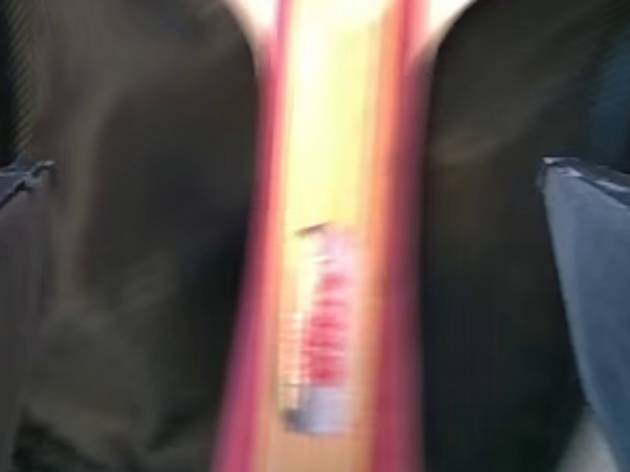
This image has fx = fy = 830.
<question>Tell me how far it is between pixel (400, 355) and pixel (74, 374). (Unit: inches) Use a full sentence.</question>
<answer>Pixel (400, 355) and pixel (74, 374) are 2.3 inches apart.</answer>
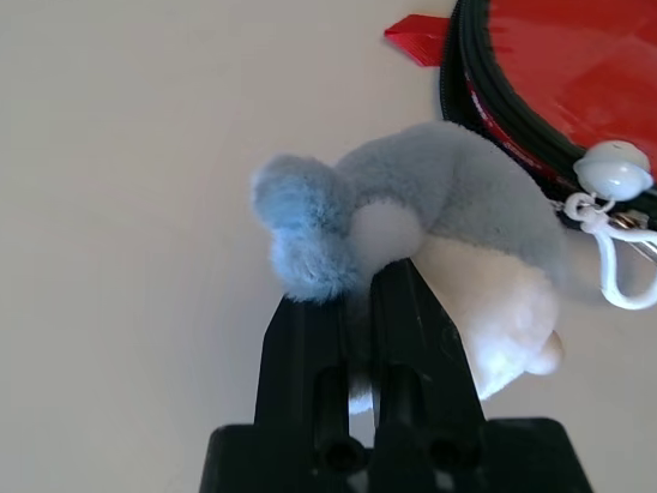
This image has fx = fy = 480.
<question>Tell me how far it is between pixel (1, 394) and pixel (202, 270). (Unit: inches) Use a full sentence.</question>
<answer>Pixel (1, 394) and pixel (202, 270) are 3.6 inches apart.</answer>
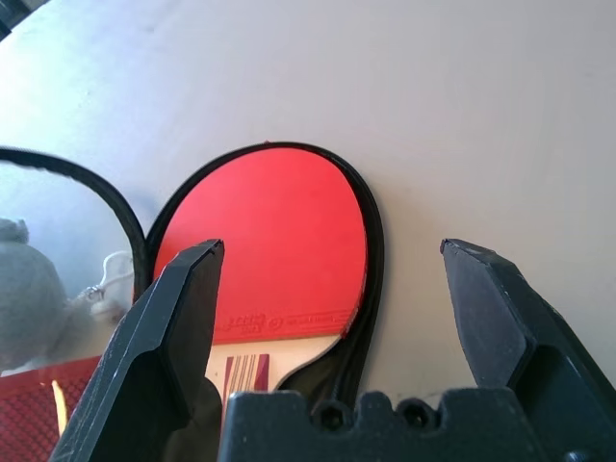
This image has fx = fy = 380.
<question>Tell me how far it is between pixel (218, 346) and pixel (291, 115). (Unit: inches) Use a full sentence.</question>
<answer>Pixel (218, 346) and pixel (291, 115) are 7.9 inches apart.</answer>
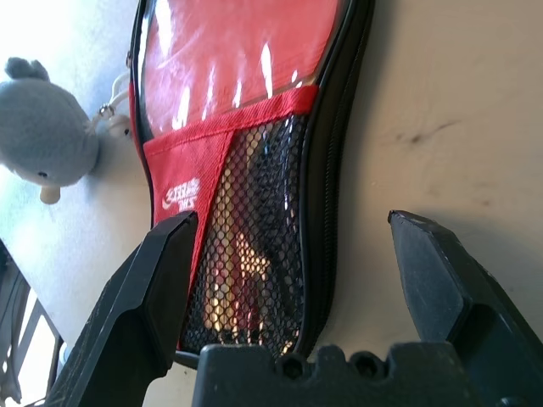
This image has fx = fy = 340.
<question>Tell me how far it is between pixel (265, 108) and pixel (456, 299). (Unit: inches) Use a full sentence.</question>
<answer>Pixel (265, 108) and pixel (456, 299) are 4.3 inches apart.</answer>
